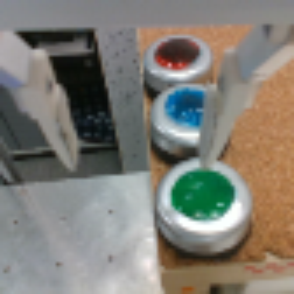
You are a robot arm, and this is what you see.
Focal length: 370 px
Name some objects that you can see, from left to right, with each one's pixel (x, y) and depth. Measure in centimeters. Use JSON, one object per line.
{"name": "red push light", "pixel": [176, 54], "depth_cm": 34.9}
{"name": "blue push light", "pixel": [183, 106], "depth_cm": 30.3}

